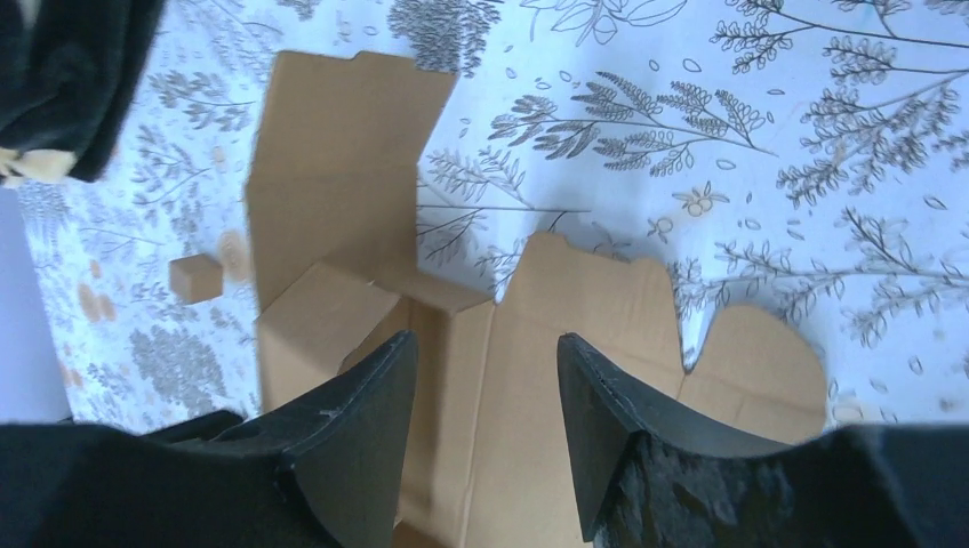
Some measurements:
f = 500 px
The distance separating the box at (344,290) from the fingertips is 7.4 cm.
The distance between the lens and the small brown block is 34.2 cm.
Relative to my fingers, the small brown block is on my left.
